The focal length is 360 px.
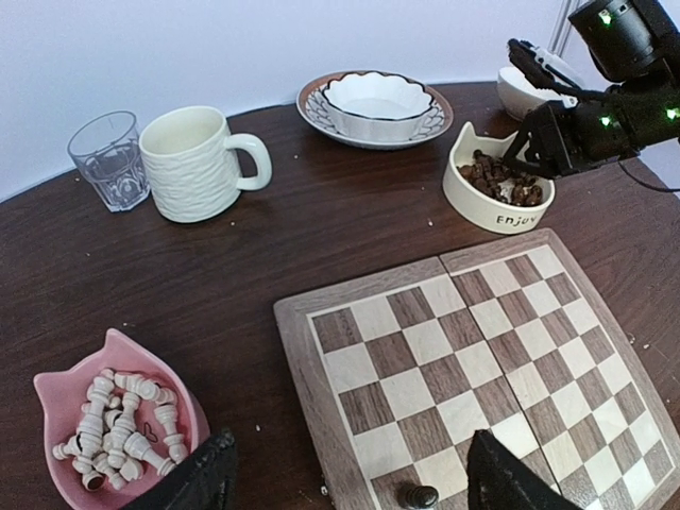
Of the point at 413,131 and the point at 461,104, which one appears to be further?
the point at 461,104

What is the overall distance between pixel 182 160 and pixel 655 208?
2.117 feet

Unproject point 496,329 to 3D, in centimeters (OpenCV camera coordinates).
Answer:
(11.5, 5.0, 26.1)

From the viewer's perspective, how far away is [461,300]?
0.276 meters

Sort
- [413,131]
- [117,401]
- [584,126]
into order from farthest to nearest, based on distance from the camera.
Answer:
[413,131], [584,126], [117,401]

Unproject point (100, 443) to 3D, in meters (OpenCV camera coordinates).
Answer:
(-0.170, 0.121, 0.182)

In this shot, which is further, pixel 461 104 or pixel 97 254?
pixel 461 104

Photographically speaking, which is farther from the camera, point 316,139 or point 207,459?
point 316,139

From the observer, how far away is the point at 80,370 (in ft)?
0.675

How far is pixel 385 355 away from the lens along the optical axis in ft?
0.810

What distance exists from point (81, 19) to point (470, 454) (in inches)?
21.63

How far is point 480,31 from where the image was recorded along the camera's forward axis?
54.2 centimetres

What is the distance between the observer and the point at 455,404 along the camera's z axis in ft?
0.743

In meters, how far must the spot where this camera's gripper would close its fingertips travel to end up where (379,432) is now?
0.135

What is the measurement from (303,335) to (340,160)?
238mm

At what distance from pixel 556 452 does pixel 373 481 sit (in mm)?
133

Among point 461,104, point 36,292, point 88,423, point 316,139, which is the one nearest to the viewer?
point 88,423

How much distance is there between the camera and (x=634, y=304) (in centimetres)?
31.1

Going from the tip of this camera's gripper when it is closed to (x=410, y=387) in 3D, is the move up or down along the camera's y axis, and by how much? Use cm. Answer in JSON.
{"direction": "down", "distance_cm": 3.0}

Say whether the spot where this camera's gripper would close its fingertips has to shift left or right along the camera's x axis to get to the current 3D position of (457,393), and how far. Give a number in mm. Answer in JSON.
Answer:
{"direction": "right", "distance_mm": 74}

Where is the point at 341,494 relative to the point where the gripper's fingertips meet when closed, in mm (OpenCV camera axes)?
(-6, 88, 96)

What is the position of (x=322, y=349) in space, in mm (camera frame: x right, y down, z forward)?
(-19, 59, 248)

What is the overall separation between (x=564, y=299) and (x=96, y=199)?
52.8 cm

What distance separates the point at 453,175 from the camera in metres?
0.359

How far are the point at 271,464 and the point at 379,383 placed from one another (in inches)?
3.79

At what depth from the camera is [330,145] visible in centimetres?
43.4

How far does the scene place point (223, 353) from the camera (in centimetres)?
26.6
